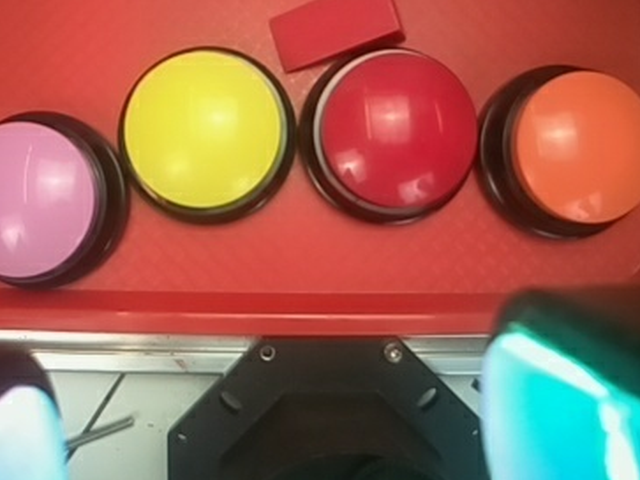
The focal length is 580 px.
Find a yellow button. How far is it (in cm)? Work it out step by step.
Position in the image: (205, 131)
Edge pixels: (162, 62), (253, 207)
Size in pixels = √((253 - 162)² + (207 - 62)²) = 171 px
Actual size ≈ 7.9 cm
Depth = focal length × actual size / size in pixels = 580 × 7.9 / 171 = 26.8 cm
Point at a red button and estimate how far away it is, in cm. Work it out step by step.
Position in the image: (395, 131)
Edge pixels: (394, 50), (394, 221)
Size in pixels = 221 - 50 = 171 px
Actual size ≈ 8.2 cm
Depth = focal length × actual size / size in pixels = 580 × 8.2 / 171 = 27.8 cm
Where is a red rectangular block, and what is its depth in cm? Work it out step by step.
Position in the image: (335, 22)
Edge pixels: (273, 41), (394, 7)
Size in pixels = √((394 - 273)² + (41 - 7)²) = 126 px
Actual size ≈ 6.2 cm
Depth = focal length × actual size / size in pixels = 580 × 6.2 / 126 = 28.5 cm
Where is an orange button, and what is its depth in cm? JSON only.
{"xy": [586, 147], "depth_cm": 26.8}
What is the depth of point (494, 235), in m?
0.299
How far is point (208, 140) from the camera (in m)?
0.263
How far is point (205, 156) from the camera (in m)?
0.263
